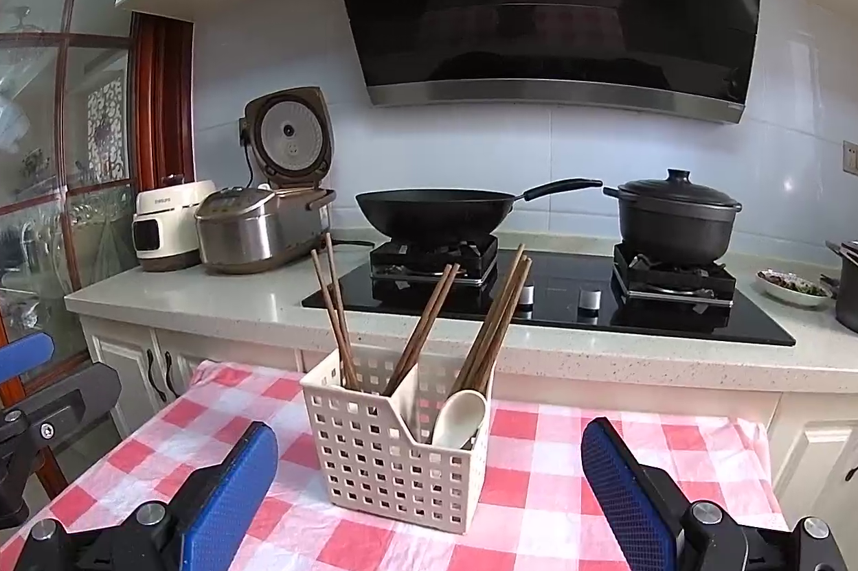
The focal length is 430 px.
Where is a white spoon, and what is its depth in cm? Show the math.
Position in the image: (464, 411)
Endpoints: (440, 410), (477, 429)
Size in pixels = √((477 − 440)² + (429 − 410)²) = 42 px
Real size ≈ 3.5 cm
Depth = focal length × real size / size in pixels = 430 × 3.5 / 42 = 35.8 cm
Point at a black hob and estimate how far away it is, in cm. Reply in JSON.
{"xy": [567, 284], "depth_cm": 74.2}
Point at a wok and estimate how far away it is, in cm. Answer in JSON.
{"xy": [411, 215], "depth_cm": 72.6}
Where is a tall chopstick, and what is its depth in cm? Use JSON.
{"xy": [342, 342], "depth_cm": 39.9}
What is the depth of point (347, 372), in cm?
39.8
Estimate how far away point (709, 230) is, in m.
0.589
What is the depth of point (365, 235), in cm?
115.0
